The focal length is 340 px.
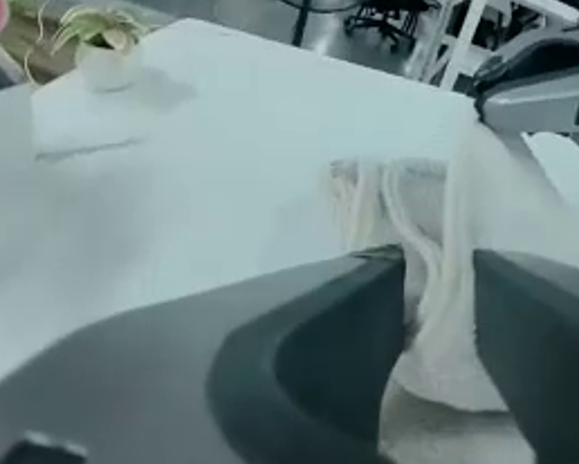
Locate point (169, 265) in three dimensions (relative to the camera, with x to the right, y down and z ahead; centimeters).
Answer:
(-6.5, 2.0, 20.6)

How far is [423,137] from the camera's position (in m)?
0.363

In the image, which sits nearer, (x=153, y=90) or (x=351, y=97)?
(x=153, y=90)

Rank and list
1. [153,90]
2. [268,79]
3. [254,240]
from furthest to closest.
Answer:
[268,79] → [153,90] → [254,240]

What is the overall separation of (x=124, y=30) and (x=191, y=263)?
0.208 meters

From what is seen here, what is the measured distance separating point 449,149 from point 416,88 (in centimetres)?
19.2

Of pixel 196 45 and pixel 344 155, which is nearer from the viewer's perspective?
pixel 344 155

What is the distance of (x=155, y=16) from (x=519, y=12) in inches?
103.40

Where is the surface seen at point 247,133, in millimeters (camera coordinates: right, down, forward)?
(-40, -85, 311)

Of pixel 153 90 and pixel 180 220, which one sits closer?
pixel 180 220

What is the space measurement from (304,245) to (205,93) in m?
0.209

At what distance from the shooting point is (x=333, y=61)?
1.640ft

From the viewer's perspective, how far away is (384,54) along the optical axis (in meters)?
2.125

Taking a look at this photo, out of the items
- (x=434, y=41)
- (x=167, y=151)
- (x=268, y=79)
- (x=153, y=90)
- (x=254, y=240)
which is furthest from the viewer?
(x=434, y=41)

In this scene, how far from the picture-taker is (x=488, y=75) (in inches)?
6.72

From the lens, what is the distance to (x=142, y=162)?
0.259m

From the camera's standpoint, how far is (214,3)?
7.344ft

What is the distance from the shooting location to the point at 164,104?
1.042 feet

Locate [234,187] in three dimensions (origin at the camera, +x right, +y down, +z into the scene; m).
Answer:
(-0.039, -0.031, 0.259)

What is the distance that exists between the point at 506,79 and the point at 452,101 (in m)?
0.335

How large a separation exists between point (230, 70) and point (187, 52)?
67 millimetres

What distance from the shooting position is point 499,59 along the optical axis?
17.1 centimetres

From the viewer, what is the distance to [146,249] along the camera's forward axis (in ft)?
0.690
